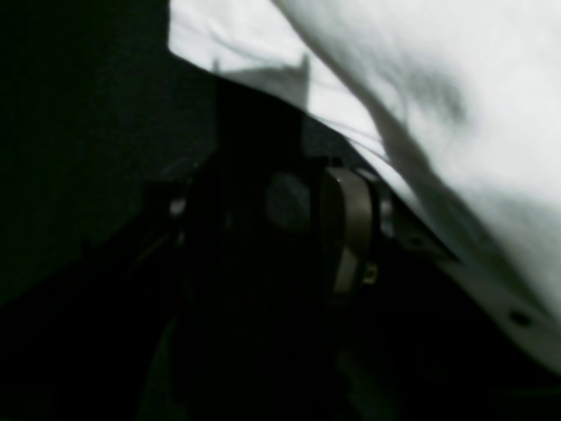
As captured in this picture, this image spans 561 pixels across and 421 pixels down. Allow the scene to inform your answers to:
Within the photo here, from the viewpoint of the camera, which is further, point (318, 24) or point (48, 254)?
point (48, 254)

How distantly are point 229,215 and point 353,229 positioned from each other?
6.4cm

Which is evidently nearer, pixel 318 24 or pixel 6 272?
pixel 318 24

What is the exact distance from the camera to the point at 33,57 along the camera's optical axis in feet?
0.47

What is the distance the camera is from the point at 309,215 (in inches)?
4.91

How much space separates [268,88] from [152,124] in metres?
0.05

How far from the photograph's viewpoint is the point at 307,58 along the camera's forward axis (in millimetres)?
113

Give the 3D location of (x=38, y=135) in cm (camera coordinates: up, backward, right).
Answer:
(3.6, -15.2, -11.7)

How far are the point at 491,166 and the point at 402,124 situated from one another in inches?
1.22

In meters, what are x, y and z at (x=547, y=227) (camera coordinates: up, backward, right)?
(-0.005, -0.102, 0.086)

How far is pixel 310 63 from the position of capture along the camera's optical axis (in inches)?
4.46

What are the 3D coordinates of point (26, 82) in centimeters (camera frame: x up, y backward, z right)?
(6.0, -14.8, -12.0)

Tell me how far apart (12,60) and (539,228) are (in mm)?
229

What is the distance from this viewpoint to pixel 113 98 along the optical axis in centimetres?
13.8

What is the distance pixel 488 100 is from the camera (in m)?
0.10

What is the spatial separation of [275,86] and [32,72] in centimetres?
11.8

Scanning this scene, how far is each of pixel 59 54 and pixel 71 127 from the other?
0.03 meters

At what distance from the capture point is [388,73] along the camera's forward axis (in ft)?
0.35

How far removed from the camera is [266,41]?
0.11 metres

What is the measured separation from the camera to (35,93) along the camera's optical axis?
0.484 ft
